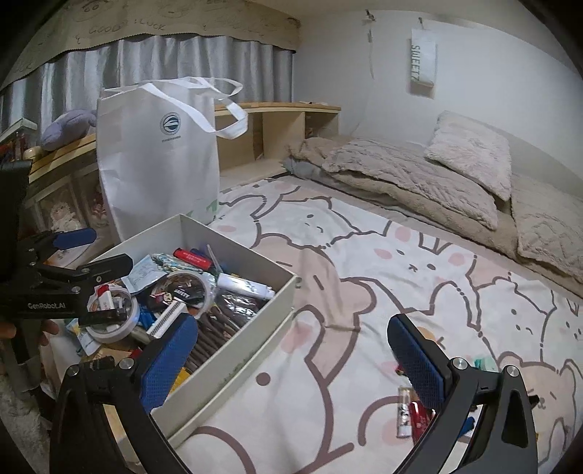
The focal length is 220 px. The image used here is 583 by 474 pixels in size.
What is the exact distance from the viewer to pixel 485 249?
51.5 cm

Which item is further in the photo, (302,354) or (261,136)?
(261,136)

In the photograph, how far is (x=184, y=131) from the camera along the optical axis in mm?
351

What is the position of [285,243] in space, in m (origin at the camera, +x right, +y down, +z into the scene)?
(-0.017, -0.018, 0.527)

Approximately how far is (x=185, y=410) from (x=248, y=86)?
4.011 ft

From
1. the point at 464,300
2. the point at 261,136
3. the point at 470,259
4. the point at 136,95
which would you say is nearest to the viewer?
the point at 136,95

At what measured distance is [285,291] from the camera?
0.263m

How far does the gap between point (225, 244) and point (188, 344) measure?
256mm

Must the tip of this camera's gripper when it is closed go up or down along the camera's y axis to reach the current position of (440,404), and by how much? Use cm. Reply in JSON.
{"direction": "down", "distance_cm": 1.7}

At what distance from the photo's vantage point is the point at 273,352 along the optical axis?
305 mm

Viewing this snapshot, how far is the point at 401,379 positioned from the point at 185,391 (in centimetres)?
27.6

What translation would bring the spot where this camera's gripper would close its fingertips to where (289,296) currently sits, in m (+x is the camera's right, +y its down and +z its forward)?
(-0.006, 0.021, 0.151)

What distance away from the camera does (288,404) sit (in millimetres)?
237

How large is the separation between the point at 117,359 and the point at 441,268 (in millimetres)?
624

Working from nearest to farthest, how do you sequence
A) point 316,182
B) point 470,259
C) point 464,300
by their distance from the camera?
1. point 464,300
2. point 470,259
3. point 316,182

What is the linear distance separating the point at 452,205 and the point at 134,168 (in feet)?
2.756

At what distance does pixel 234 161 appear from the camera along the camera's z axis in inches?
38.41

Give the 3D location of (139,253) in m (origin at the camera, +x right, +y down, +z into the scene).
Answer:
(-0.266, 0.004, 0.325)

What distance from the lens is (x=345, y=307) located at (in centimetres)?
37.7

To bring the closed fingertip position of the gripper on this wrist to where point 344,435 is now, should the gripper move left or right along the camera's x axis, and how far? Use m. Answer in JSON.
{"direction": "right", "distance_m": 0.060}

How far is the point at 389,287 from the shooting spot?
0.414 meters

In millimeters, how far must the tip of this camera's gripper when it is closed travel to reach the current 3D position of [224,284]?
179

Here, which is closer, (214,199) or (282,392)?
(282,392)

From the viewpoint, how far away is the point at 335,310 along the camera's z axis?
369mm

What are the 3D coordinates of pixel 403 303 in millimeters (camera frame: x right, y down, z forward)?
(205, 99, 377)

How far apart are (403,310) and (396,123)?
3.215ft

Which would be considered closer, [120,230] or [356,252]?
[120,230]
